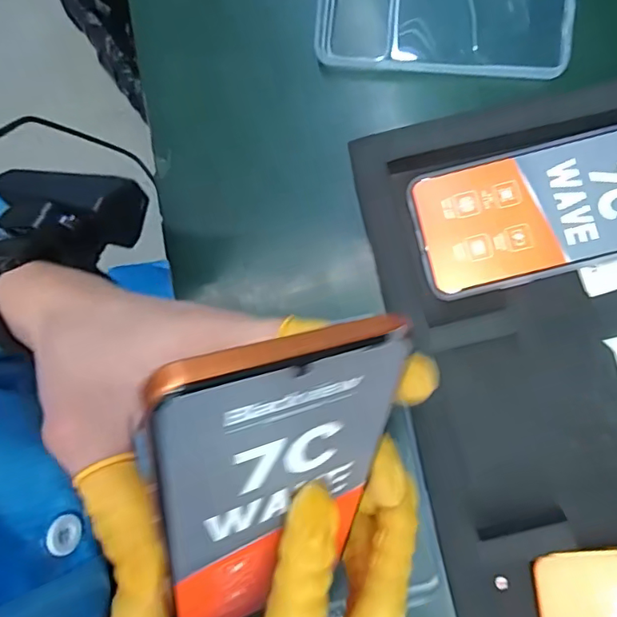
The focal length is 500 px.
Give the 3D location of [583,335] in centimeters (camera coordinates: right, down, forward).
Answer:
(16.4, 1.6, 27.8)

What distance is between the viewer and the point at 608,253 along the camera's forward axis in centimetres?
26.7

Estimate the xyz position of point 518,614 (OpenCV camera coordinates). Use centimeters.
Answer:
(11.8, 16.9, 27.0)

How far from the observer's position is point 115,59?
0.546 m

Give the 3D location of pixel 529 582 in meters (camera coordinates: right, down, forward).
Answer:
(0.125, 0.152, 0.270)

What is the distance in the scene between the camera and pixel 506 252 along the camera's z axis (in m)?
0.281

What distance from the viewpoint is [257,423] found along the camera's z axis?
0.144 meters

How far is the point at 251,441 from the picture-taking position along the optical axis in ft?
0.485

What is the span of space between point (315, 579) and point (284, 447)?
4.6 centimetres

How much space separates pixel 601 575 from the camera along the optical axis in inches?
9.94

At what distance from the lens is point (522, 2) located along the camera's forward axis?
0.325m

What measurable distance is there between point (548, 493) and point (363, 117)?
27.1cm

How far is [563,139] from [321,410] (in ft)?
0.767

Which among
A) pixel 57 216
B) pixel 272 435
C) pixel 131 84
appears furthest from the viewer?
pixel 131 84

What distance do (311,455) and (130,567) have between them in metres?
0.071

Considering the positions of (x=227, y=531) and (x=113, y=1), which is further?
(x=113, y=1)

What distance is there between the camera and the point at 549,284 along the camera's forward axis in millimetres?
282

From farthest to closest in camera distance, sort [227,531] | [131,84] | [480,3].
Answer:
1. [131,84]
2. [480,3]
3. [227,531]

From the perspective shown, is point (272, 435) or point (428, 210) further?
point (428, 210)

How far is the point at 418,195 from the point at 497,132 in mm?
60

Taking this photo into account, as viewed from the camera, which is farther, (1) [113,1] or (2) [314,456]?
(1) [113,1]

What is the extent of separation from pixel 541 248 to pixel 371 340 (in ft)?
0.609

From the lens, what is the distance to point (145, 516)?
0.182 meters
